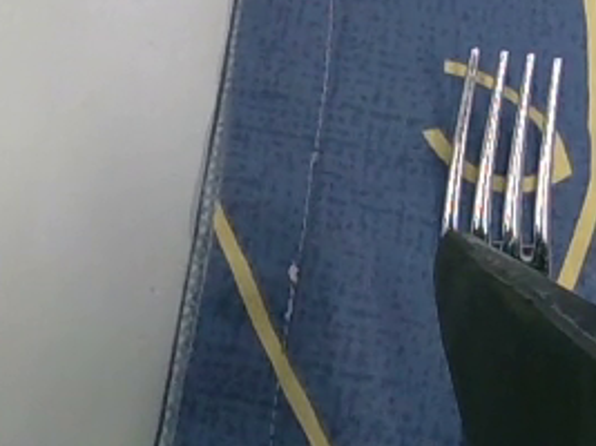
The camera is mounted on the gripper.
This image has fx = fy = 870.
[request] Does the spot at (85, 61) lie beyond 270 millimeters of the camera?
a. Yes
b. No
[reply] b
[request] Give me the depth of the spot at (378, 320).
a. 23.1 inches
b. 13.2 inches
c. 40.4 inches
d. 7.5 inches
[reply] d
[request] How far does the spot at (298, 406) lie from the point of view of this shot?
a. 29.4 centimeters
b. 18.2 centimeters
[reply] b
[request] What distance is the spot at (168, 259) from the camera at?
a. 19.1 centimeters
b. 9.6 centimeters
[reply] a
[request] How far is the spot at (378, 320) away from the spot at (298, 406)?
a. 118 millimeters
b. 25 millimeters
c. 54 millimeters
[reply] b
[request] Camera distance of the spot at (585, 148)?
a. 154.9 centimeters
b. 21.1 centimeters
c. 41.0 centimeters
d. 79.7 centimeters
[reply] b
